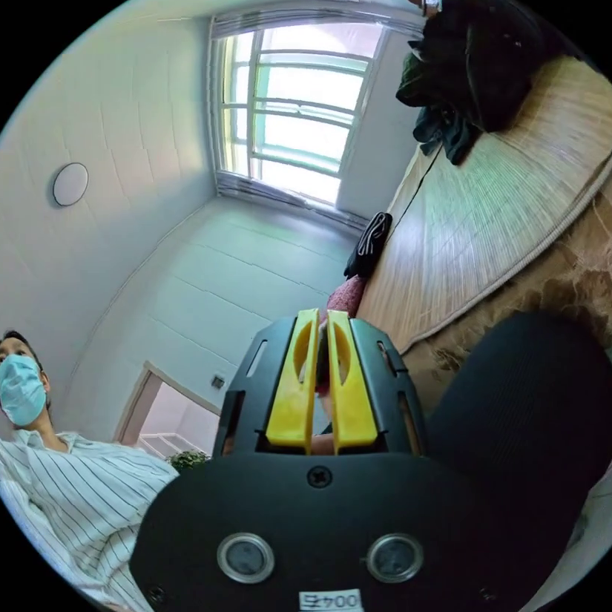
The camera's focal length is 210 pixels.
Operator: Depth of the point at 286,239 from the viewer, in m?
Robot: 3.0 meters.
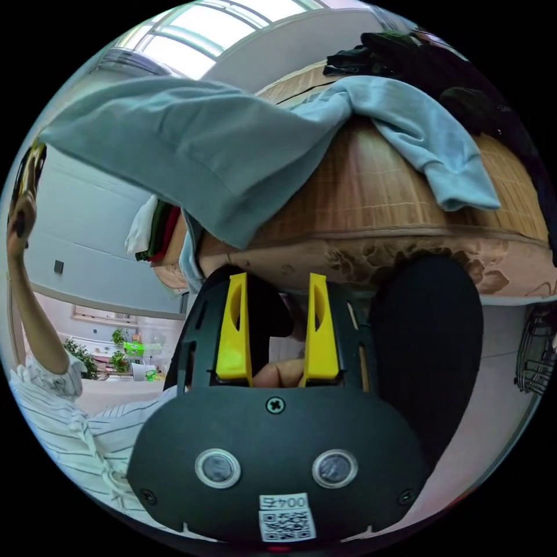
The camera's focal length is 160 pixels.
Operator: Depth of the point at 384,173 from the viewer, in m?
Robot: 0.2 meters.
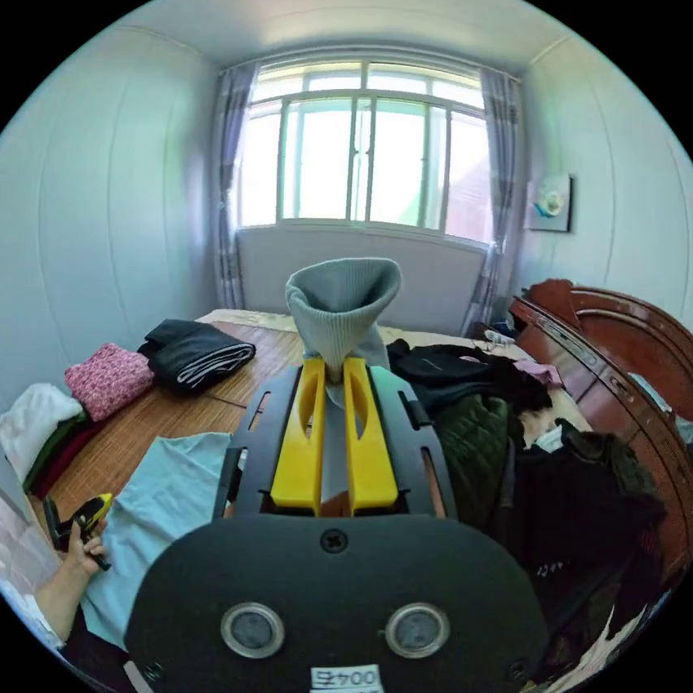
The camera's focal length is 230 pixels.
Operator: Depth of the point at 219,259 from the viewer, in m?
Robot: 2.2 meters.
